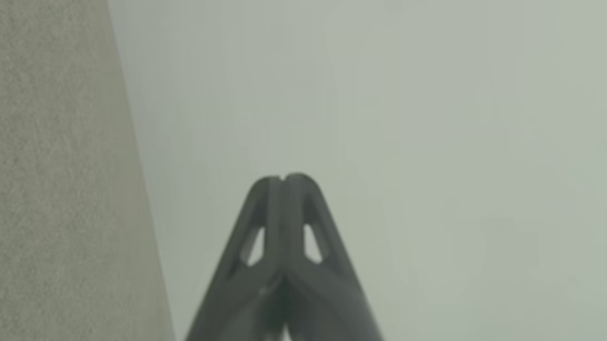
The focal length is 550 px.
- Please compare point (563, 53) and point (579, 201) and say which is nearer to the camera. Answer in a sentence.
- Point (563, 53) sits closer.
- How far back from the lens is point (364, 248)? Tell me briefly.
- Around 814 millimeters.
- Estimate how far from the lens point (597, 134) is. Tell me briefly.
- Around 708 millimeters.
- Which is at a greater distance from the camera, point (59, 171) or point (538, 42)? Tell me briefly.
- Looks like point (538, 42).
